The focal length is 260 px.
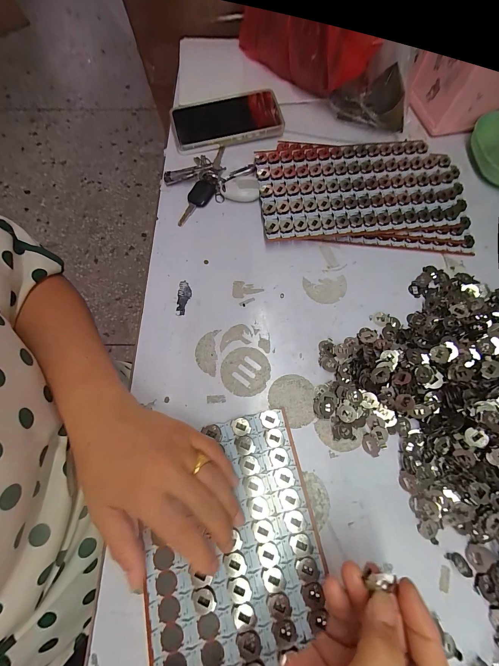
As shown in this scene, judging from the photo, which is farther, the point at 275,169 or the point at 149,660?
the point at 275,169

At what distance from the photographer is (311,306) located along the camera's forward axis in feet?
1.047

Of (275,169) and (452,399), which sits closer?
(452,399)

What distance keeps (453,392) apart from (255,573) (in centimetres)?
24.5

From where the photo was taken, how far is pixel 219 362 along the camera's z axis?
0.967ft

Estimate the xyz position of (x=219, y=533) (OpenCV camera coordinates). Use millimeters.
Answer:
(-24, 160, 210)

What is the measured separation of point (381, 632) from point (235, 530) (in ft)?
0.401

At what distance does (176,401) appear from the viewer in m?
0.281

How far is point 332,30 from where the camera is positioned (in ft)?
1.023

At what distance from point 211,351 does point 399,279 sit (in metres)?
0.249

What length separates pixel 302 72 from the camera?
0.393 metres

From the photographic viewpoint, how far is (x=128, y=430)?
0.712 feet

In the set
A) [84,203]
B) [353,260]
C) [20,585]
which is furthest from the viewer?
[84,203]

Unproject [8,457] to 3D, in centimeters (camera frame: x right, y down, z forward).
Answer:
(-16.4, 8.4, 17.9)

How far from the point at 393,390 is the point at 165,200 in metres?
0.372

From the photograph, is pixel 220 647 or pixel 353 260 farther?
pixel 353 260

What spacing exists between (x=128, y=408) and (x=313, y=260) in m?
0.264

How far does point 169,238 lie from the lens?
0.351m

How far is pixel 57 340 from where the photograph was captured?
255mm

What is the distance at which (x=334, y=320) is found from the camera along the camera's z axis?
31.3 centimetres

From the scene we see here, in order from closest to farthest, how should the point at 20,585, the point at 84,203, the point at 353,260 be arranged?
1. the point at 20,585
2. the point at 353,260
3. the point at 84,203

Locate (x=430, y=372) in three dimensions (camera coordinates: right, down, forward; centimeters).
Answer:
(18.2, 4.0, 26.6)

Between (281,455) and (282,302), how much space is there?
0.553ft
